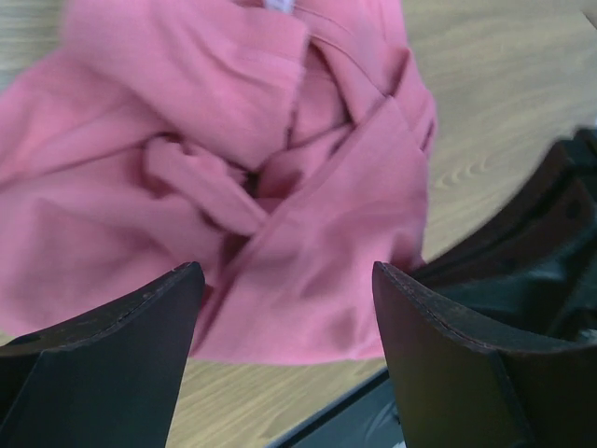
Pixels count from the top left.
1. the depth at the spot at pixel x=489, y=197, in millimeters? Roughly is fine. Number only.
400
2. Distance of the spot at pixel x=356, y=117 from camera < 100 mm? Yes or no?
no
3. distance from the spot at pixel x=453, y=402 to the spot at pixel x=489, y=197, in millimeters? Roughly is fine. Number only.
378
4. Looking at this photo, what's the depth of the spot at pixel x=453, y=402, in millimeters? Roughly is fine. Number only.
74
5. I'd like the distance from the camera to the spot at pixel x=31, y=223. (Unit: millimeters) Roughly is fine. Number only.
141
